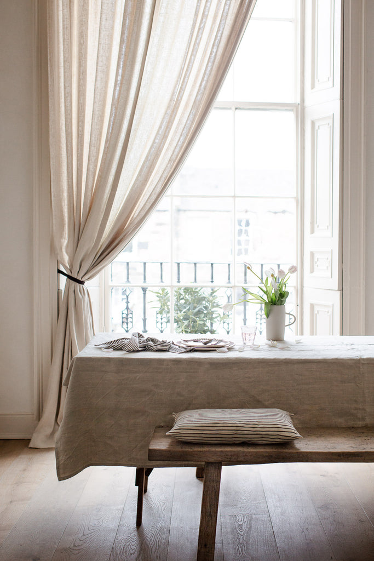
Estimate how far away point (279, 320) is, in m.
2.371
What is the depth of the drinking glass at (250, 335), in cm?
228.3
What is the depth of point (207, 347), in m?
2.197
